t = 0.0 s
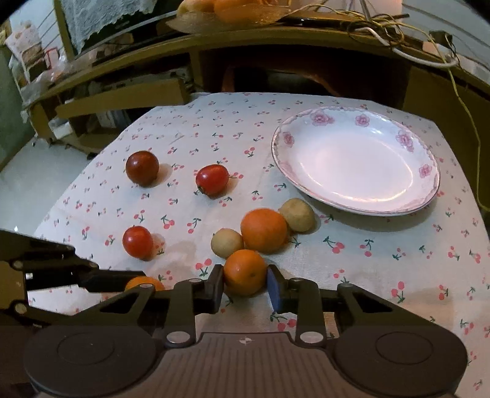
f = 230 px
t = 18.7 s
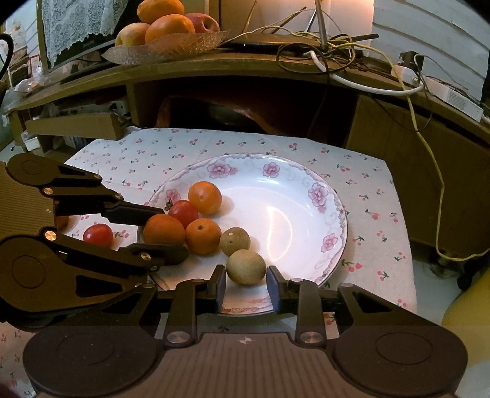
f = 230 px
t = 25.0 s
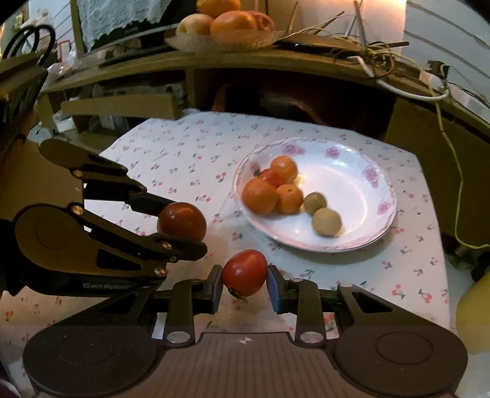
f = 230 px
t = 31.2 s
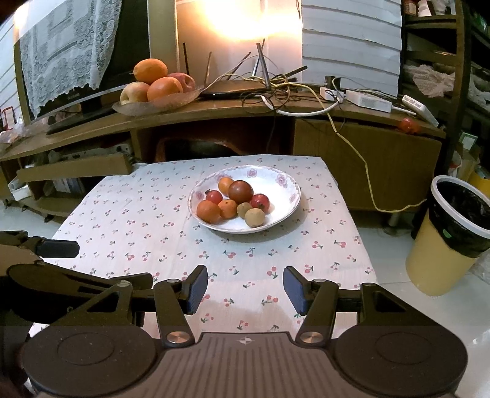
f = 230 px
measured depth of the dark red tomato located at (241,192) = 35 centimetres
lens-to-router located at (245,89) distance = 54 centimetres
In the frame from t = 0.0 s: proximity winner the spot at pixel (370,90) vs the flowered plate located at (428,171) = the flowered plate located at (428,171)
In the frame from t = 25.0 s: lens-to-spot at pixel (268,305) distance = 18 centimetres
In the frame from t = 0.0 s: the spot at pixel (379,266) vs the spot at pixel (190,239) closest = the spot at pixel (379,266)
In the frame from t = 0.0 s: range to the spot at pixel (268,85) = 44 centimetres
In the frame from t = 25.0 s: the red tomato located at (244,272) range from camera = 14 centimetres
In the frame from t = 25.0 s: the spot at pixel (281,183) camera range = 24 centimetres
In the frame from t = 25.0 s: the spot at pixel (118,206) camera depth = 27 centimetres
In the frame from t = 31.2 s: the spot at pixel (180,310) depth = 7 centimetres
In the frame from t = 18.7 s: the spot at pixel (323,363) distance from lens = 4 centimetres
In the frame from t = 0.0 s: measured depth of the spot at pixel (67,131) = 75 centimetres
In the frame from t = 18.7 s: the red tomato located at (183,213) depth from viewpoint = 19 centimetres
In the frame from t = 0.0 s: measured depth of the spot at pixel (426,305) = 12 centimetres
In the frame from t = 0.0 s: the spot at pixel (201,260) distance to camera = 18 centimetres
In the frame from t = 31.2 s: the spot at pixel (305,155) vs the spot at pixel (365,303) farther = the spot at pixel (305,155)
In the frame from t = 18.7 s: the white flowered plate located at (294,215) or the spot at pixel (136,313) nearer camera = the spot at pixel (136,313)
